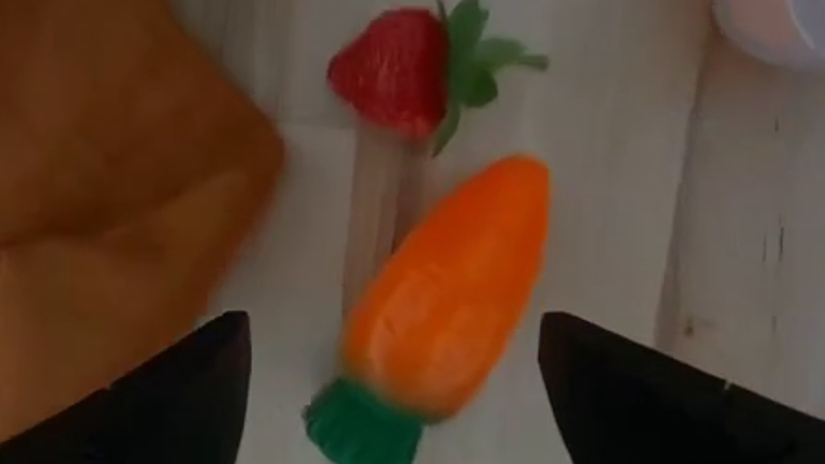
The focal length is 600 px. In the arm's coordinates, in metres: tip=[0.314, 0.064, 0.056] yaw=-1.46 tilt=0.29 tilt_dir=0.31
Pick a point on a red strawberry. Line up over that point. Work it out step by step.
Red strawberry: at (387, 71)
Going straight down, the gripper lands at: (396, 312)
Gap right in the image ≈ -0.002 m
Gap up in the image ≈ 0.057 m
Image right, in the arm's axes = (cos(yaw), sin(yaw)) = (cos(-1.46), sin(-1.46)) = (0.111, -0.994)
Image up, in the arm's axes = (-sin(yaw), cos(yaw)) = (0.994, 0.111)
Move = gap right × image right + gap up × image up = -0.002 × (0.111, -0.994) + 0.057 × (0.994, 0.111) = (0.056, 0.008) m
Target = tip + move = (0.314, 0.064) + (0.056, 0.008) = (0.370, 0.072) m
Length of the move = √(0.056² + 0.008²) = 0.057 m
Lined up before the move (within 0.02 m)? 0.057 ≥ 0.02, so no
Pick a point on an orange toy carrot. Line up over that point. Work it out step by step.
Orange toy carrot: at (441, 307)
Going straight down, the gripper lands at: (396, 312)
Gap right in the image ≈ 0.010 m
Gap up in the image ≈ 0.001 m
Image right, in the arm's axes = (cos(yaw), sin(yaw)) = (cos(-1.46), sin(-1.46)) = (0.111, -0.994)
Image up, in the arm's axes = (-sin(yaw), cos(yaw)) = (0.994, 0.111)
Move = gap right × image right + gap up × image up = 0.010 × (0.111, -0.994) + 0.001 × (0.994, 0.111) = (0.002, -0.010) m
Target = tip + move = (0.314, 0.064) + (0.002, -0.010) = (0.316, 0.054) m
Length of the move = √(0.002² + (-0.010)²) = 0.010 m
Lined up before the move (within 0.02 m)? 0.010 < 0.02, so yes
